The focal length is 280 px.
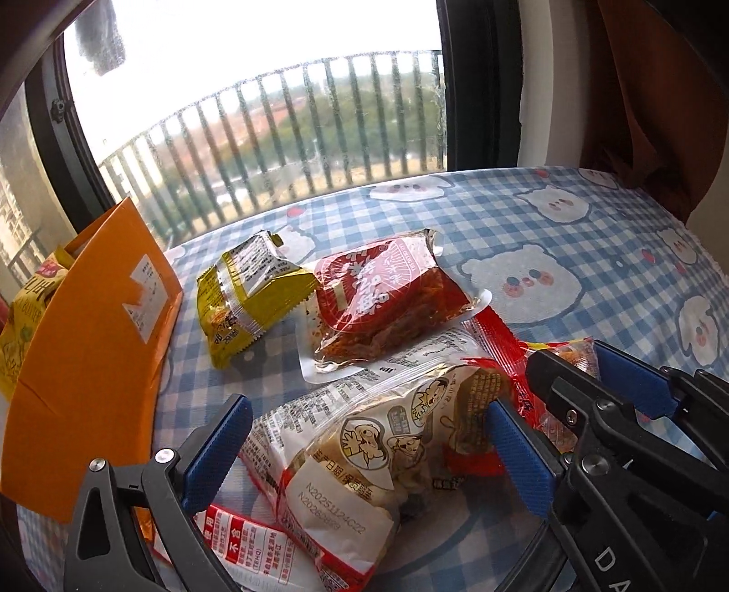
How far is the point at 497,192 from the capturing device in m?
0.284

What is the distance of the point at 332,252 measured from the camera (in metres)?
0.241

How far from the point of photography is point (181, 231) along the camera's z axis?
70.03 inches

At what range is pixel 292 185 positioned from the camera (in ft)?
5.890

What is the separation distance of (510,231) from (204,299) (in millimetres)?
271

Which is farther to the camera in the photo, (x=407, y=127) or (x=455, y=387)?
(x=407, y=127)

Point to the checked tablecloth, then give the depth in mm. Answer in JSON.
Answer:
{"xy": [570, 237], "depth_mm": 219}

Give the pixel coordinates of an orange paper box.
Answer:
[91,319]

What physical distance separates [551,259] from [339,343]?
19.2 cm

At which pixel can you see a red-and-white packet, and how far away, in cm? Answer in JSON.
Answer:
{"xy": [255, 547], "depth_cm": 9.4}

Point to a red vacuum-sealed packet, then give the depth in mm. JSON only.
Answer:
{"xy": [387, 296], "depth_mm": 161}

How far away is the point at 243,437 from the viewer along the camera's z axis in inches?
3.88

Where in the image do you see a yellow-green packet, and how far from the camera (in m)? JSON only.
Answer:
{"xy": [246, 296], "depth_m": 0.166}

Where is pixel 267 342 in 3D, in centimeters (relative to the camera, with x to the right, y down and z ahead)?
(-7.0, 1.7, 18.6)

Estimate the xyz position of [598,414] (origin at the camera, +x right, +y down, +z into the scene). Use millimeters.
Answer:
(65, 27, 56)

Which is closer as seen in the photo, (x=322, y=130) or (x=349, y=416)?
(x=349, y=416)

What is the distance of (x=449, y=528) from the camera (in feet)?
0.330

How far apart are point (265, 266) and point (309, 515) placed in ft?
0.485

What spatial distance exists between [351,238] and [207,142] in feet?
6.131

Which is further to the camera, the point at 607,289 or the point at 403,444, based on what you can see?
the point at 607,289

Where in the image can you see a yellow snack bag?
(23, 328)

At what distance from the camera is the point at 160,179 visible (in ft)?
4.637

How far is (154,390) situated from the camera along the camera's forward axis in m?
0.163
